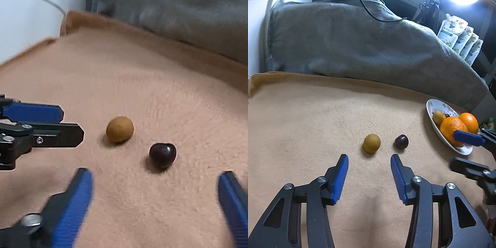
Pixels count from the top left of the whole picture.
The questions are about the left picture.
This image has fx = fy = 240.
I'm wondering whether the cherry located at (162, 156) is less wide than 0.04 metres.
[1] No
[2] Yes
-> [2]
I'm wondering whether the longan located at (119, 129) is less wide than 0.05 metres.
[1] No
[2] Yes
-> [2]
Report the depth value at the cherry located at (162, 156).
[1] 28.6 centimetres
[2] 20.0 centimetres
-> [2]
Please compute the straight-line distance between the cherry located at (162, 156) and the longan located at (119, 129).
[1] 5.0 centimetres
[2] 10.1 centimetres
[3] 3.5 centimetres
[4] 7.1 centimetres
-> [1]
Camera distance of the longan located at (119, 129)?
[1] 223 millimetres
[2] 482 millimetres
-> [1]
